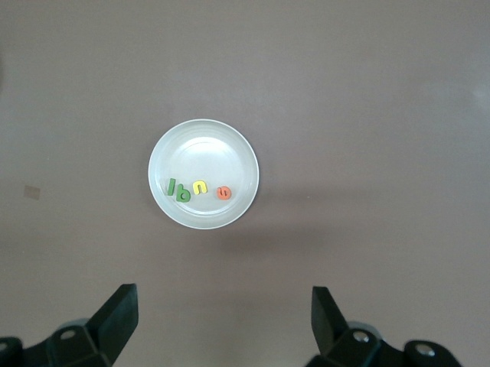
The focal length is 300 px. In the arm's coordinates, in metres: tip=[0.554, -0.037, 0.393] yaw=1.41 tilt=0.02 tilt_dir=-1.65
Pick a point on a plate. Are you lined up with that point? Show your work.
Plate: at (203, 167)
Going straight down, the gripper lands at: (243, 192)
Offset right in the image ≈ -0.073 m
Offset up in the image ≈ 0.046 m
Image right, in the arm's axes = (cos(yaw), sin(yaw)) = (cos(1.41), sin(1.41)) = (0.160, 0.987)
Image up, in the arm's axes = (-sin(yaw), cos(yaw)) = (-0.987, 0.160)
Move = offset right × image right + offset up × image up = -0.073 × (0.160, 0.987) + 0.046 × (-0.987, 0.160) = (-0.057, -0.065) m
Goal = tip + move = (0.554, -0.037) + (-0.057, -0.065) = (0.497, -0.102) m
Distance to move = √((-0.057)² + (-0.065)²) = 0.086 m
Lined up (within 0.02 m)? 0.086 ≥ 0.02, so no
